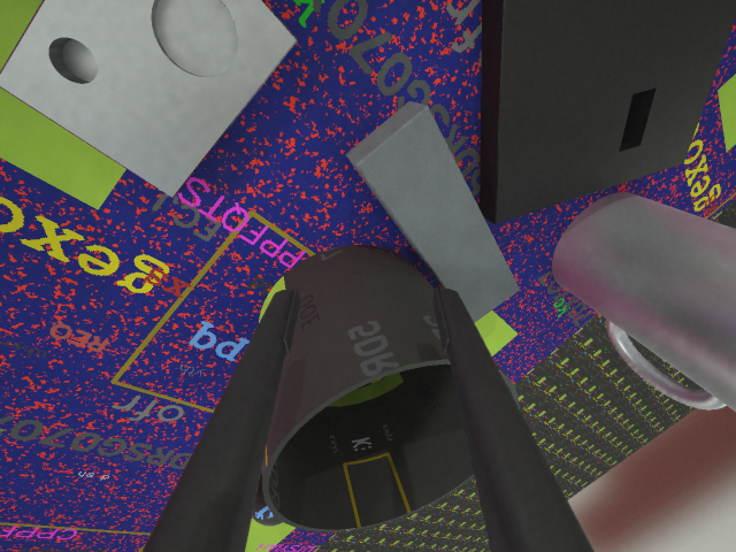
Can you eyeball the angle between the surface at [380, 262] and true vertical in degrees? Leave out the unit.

1

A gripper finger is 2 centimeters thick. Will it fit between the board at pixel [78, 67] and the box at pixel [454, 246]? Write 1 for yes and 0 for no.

1

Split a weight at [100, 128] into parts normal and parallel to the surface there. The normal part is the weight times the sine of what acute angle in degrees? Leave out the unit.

90

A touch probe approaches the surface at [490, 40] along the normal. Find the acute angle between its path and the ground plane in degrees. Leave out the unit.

0

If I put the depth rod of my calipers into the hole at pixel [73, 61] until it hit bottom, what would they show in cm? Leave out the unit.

1

